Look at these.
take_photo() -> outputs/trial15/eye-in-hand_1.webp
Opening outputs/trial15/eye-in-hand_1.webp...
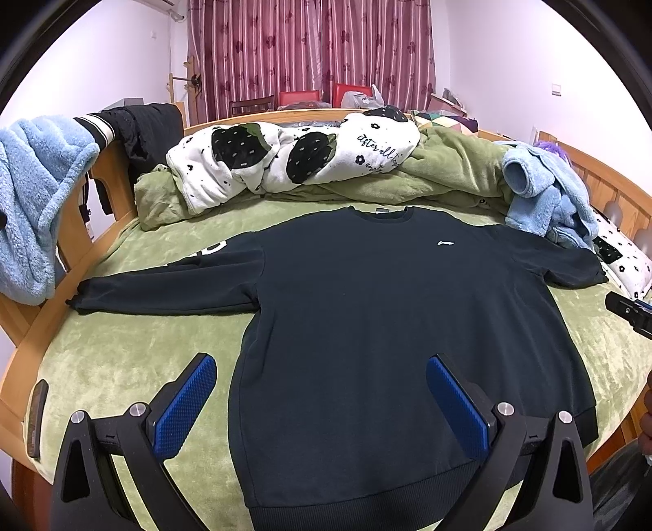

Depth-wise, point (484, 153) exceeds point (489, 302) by 0.181 meters.
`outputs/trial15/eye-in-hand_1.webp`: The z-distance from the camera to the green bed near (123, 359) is 0.274 meters.
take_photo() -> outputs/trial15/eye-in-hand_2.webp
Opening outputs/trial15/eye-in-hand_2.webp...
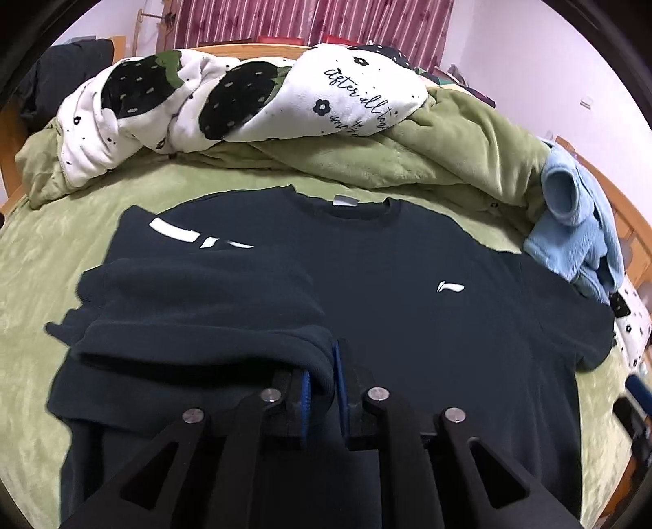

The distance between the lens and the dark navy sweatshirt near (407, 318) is 0.231 meters.
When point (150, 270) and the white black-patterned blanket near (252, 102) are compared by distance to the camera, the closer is point (150, 270).
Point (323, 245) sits 0.272 meters from the camera.
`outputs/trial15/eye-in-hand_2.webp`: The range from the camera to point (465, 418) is 0.061 meters.
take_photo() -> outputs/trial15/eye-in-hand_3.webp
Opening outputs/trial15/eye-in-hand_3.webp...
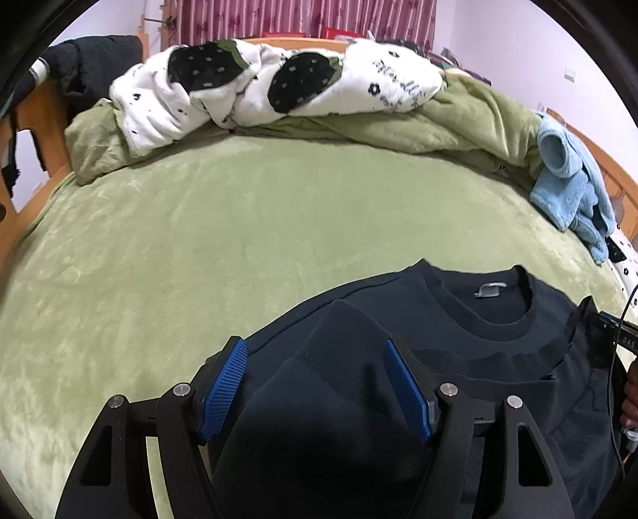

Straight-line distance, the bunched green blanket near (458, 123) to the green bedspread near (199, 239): 0.539 meters.
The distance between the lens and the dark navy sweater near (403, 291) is 0.201 meters.
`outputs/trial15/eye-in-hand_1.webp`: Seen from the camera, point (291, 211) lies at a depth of 0.628 meters.
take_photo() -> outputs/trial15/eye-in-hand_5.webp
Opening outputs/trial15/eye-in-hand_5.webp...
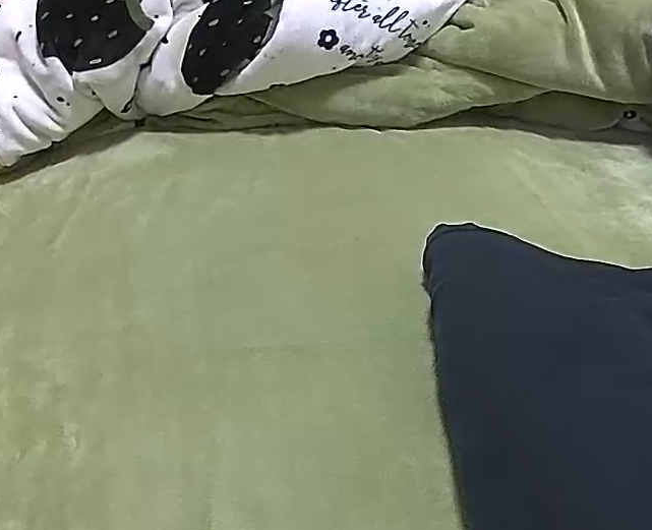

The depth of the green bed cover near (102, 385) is 0.442 meters.
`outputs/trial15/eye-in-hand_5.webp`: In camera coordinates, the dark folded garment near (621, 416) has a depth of 0.309 meters.
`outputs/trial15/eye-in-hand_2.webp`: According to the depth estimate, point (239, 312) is 0.150 meters from the camera.
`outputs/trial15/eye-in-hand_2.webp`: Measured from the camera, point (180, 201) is 0.300 meters away.
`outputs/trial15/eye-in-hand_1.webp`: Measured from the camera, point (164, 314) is 0.351 meters away.
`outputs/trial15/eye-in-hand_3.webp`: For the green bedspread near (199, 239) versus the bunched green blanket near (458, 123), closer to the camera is the green bedspread.
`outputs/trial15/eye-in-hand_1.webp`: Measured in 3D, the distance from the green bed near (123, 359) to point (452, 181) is 0.842 meters.
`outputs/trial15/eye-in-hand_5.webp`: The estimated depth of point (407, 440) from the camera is 0.382 meters.
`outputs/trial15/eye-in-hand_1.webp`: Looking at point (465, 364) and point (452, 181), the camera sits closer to point (465, 364).
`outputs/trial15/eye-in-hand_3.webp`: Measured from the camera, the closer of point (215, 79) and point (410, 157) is point (215, 79).
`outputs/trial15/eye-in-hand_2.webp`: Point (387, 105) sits 0.313 meters from the camera.
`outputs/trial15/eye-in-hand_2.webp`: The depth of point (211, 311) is 0.148 meters.
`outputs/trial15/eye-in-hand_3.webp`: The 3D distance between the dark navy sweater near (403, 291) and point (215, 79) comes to 0.453 meters.
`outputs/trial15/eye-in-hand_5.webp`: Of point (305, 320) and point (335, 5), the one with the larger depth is point (335, 5).
